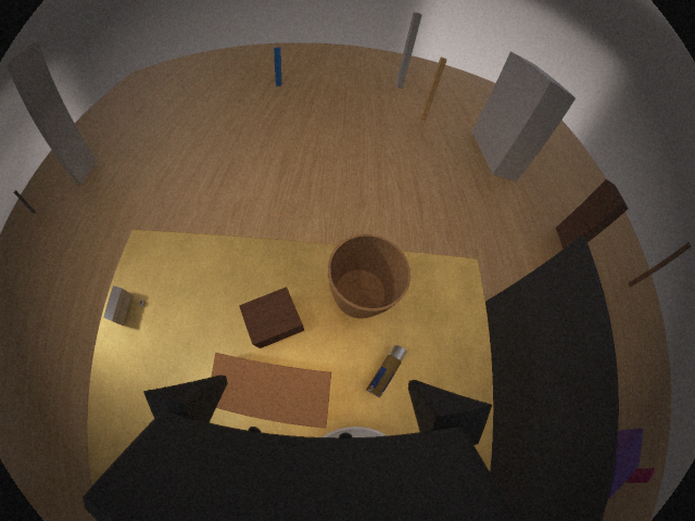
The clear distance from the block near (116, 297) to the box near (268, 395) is 0.209m.
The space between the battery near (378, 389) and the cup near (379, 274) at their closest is 0.046m.
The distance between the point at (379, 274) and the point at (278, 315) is 0.152m.
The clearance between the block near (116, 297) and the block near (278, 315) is 0.218m.
